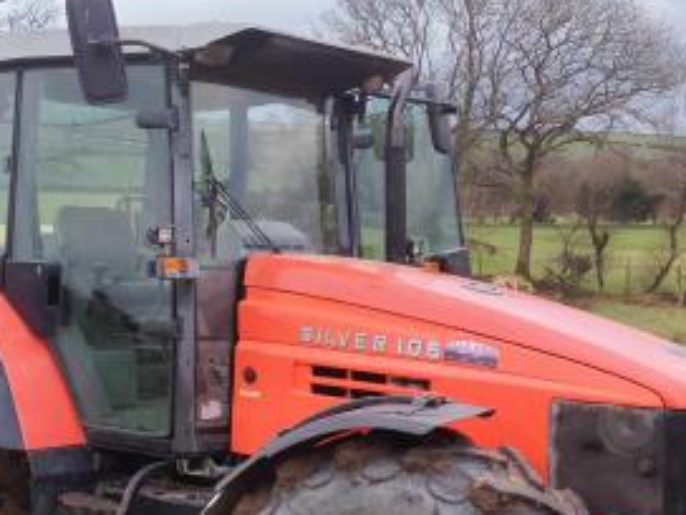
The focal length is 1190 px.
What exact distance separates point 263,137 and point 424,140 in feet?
2.93

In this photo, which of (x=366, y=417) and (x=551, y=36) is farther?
(x=551, y=36)

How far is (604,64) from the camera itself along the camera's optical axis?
39002 millimetres

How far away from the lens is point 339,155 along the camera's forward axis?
492cm

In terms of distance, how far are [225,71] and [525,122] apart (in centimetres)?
3551

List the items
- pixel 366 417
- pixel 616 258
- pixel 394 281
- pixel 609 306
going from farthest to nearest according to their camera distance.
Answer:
pixel 616 258
pixel 609 306
pixel 394 281
pixel 366 417

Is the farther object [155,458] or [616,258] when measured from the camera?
[616,258]

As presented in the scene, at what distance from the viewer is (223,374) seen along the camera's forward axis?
14.1ft

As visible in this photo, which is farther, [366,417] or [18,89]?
[18,89]

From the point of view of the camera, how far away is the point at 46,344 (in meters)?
4.64

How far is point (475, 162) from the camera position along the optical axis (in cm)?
3969

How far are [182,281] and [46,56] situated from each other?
117 centimetres

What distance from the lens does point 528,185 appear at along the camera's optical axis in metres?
39.5

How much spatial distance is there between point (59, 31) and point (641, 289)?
36150mm

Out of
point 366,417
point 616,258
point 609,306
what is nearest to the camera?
point 366,417

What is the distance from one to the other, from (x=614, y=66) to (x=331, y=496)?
3697cm

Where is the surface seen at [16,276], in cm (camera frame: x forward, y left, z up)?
(470, 132, -7)

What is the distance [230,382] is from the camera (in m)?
4.32

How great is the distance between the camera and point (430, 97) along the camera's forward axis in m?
5.20

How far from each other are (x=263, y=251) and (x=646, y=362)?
4.76 feet

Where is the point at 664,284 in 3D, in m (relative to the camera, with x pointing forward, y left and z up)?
(40.80, -10.51, -0.95)

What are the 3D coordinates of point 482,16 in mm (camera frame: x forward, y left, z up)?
(40408, -4455, 7770)

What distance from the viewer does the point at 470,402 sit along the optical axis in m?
3.83
